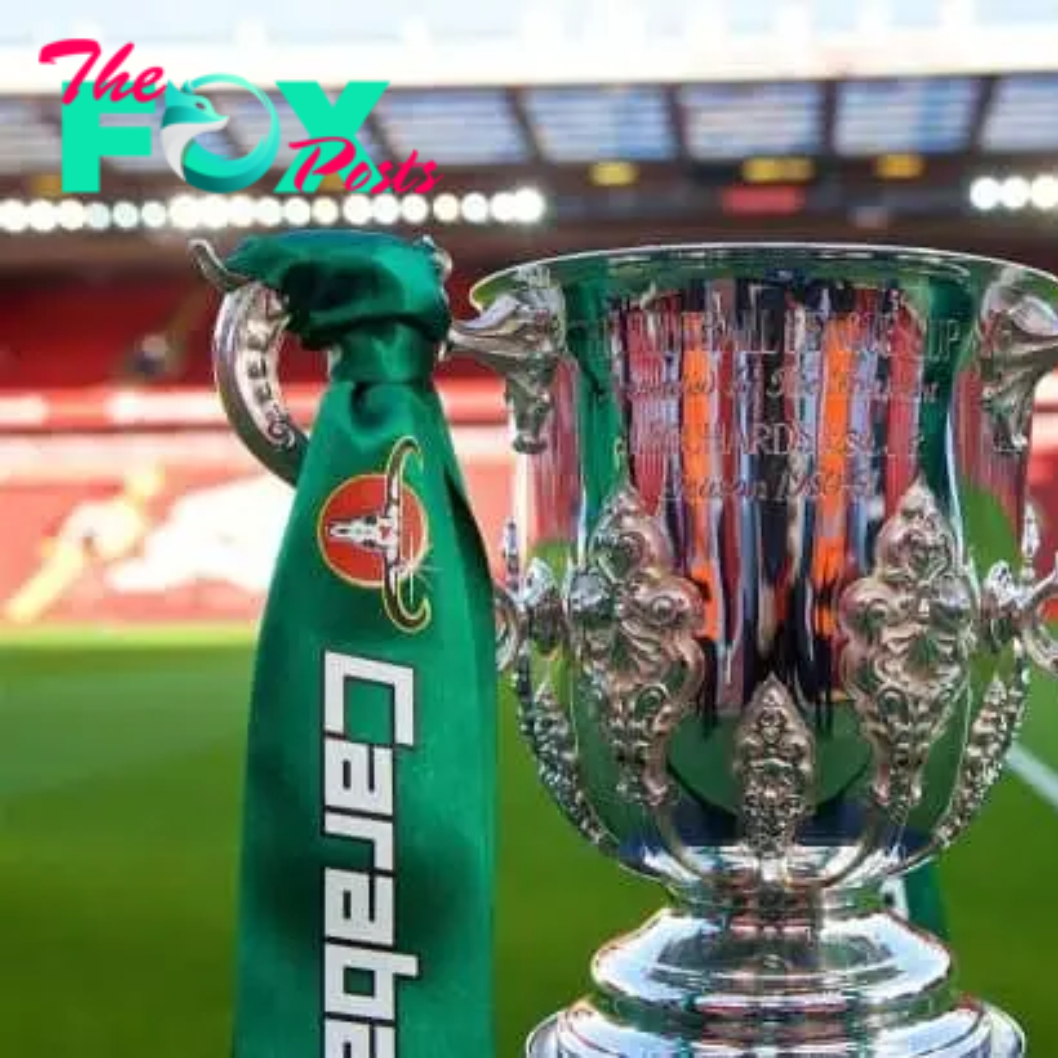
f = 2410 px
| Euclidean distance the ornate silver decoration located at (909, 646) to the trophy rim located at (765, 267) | 13.9 cm |
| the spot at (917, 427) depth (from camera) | 83.9 cm |
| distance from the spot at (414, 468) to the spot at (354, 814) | 11.8 cm |
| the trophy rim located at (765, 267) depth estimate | 81.5 cm |
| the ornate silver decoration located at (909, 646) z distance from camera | 82.6 cm |
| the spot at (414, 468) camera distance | 81.4 cm |
